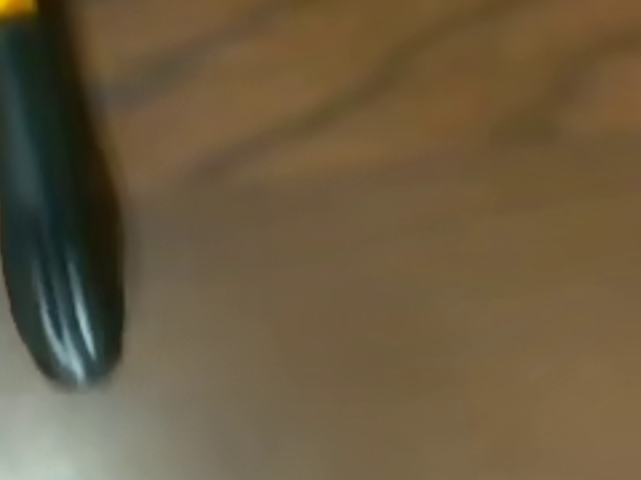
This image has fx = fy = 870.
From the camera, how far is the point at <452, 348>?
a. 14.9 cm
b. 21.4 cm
b
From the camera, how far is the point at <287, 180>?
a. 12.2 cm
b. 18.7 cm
b
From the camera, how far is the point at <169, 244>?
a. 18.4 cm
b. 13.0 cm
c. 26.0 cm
a
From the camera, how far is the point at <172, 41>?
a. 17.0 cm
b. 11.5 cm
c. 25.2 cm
a
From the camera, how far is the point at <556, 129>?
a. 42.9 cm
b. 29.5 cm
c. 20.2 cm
c
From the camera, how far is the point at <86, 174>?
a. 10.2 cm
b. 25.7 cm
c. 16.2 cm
c
